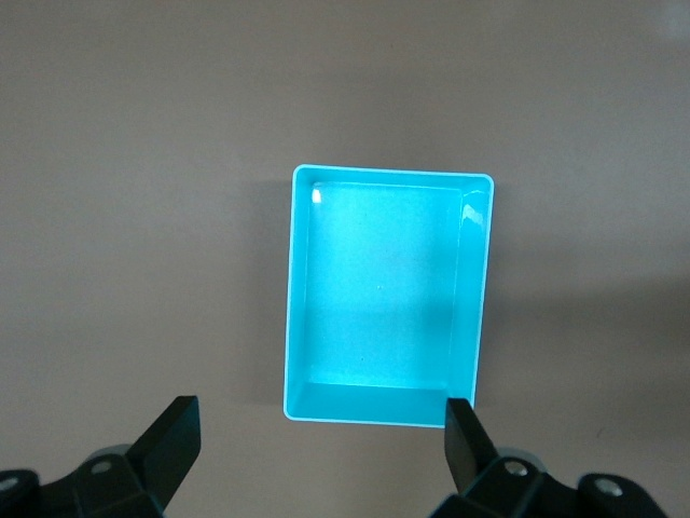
**Please determine how far apart the blue container at column 292, row 291 and the spot at pixel column 635, row 350 are.
[A] 52.1 centimeters
[B] 27.5 centimeters
[C] 14.6 centimeters
[D] 98.7 centimeters**
A

**How much is the distance from the spot at pixel column 45, row 416 to the spot at pixel column 40, row 500?
[A] 68.8 centimeters
[B] 33.7 centimeters**
A

**How far do you reckon the spot at pixel column 633, row 394 is from the spot at pixel column 602, row 153?
[A] 36.6 centimeters
[B] 55.8 centimeters**
A

**Can you measure the spot at pixel column 33, row 123 to the spot at pixel column 63, row 449?
[A] 23.7 centimeters
[B] 102.2 centimeters
[C] 212.3 centimeters
[D] 49.2 centimeters**
D

**How far is the blue container at column 292, row 291 from me, looking through this camera?
[A] 53.2 centimeters
[B] 77.9 centimeters**
A

**Work out how far the spot at pixel column 33, row 123 is from the camera's viewpoint.
[A] 83.7 centimeters
[B] 59.4 centimeters**
B

